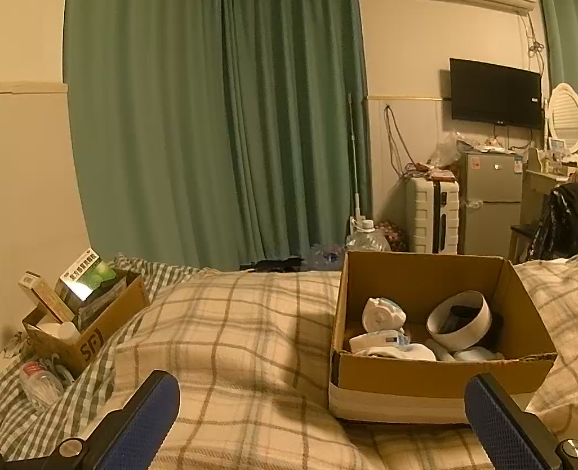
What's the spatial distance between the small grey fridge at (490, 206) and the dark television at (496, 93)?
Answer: 0.82 meters
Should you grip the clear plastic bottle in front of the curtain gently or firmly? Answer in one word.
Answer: Gently
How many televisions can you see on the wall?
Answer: There is one television.
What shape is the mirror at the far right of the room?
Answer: Oval
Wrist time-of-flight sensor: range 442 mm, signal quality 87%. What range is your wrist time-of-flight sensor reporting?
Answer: 442 mm
